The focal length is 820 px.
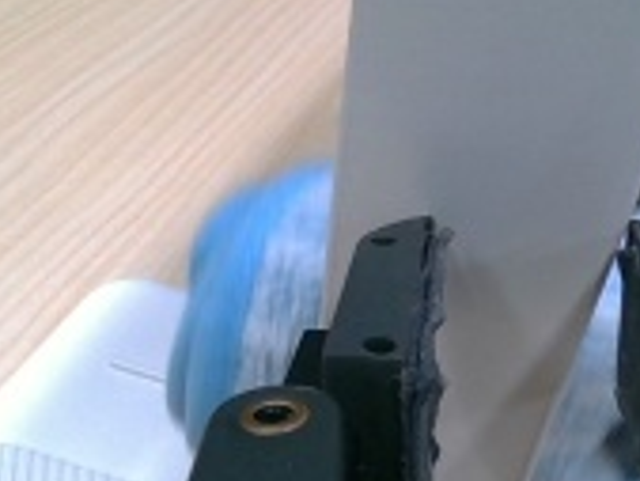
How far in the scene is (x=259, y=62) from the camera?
0.430 meters

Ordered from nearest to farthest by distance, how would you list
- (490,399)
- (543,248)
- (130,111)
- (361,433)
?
(361,433)
(543,248)
(490,399)
(130,111)

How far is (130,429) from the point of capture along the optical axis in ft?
0.873

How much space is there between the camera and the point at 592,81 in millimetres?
89

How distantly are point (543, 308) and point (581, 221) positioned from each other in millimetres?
19

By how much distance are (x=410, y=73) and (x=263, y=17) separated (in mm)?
387

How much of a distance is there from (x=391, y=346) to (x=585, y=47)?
40 millimetres

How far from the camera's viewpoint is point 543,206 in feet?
0.330

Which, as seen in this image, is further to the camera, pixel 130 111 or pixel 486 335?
pixel 130 111

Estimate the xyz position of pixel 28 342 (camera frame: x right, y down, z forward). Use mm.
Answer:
(-94, 34, 291)

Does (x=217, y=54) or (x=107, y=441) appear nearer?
(x=107, y=441)

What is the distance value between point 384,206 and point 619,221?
0.101 ft

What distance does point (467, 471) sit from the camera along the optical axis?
0.152 metres

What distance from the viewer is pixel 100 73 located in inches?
16.27

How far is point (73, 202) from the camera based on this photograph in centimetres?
34.4

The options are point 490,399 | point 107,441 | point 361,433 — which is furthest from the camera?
point 107,441

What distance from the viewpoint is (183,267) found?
1.050 feet

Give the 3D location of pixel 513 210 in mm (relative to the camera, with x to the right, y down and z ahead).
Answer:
(25, -4, 103)

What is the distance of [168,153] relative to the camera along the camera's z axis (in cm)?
37.0

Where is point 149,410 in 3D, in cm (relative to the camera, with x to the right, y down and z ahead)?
(-5.2, 5.4, 27.2)

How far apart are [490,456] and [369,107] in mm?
76

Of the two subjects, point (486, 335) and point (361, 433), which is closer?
point (361, 433)
